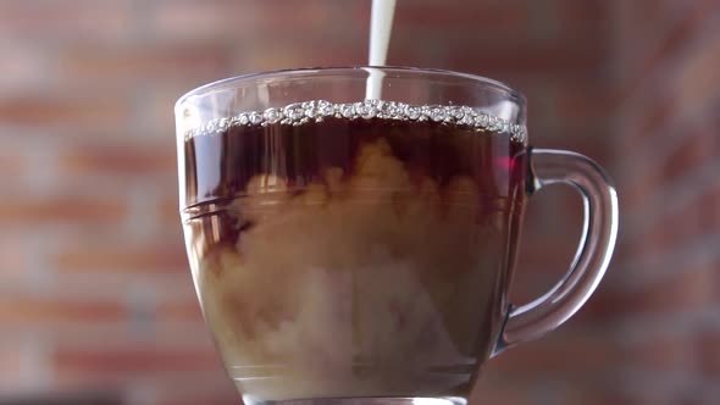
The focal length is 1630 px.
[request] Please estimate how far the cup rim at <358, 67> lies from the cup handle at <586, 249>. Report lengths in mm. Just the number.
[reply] 75
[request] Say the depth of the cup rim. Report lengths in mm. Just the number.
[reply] 377
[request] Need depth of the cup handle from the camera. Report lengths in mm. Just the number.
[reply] 403
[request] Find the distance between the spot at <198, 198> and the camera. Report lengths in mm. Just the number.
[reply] 392
